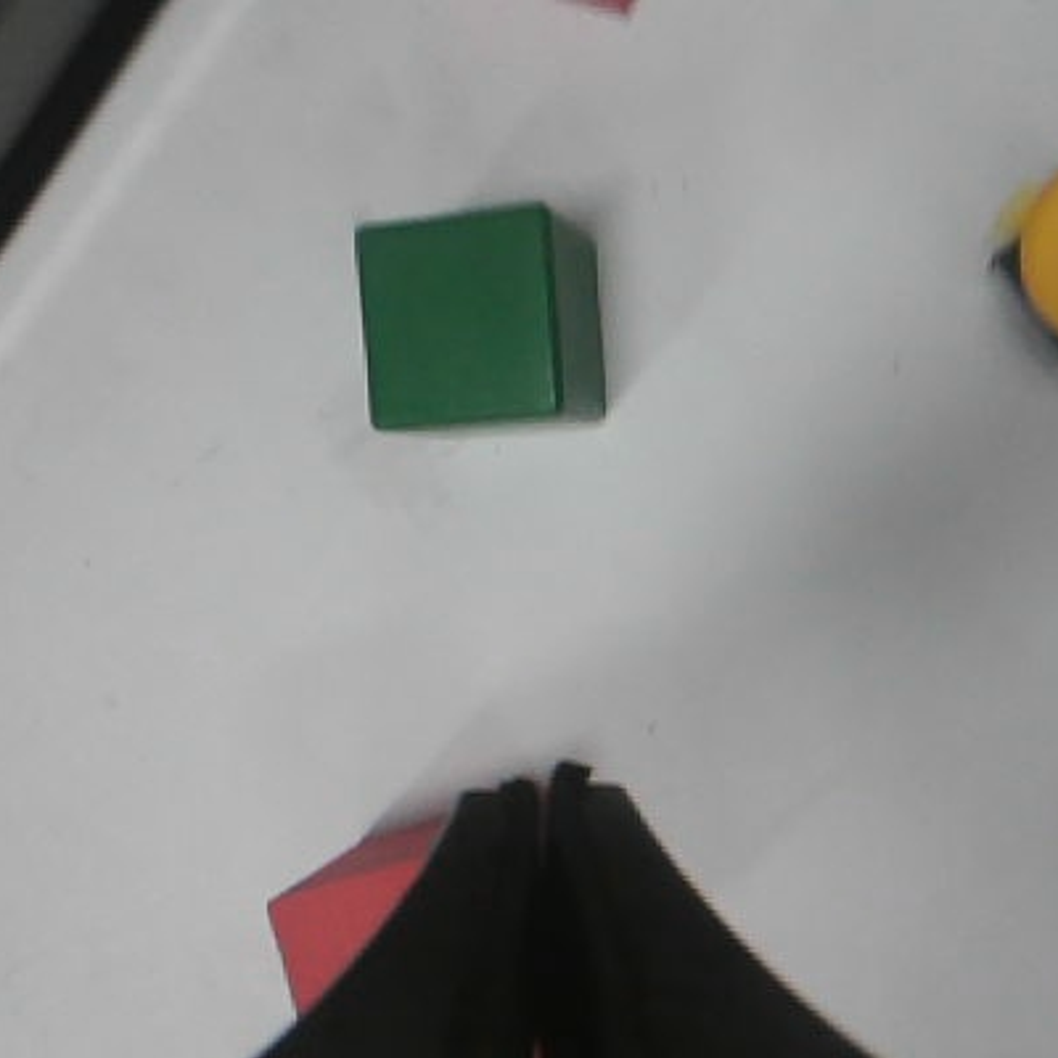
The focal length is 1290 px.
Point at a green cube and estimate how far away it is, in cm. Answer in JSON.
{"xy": [477, 318], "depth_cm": 26.7}
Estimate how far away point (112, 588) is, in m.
0.366
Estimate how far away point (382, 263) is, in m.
0.271
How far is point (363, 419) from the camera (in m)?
0.337
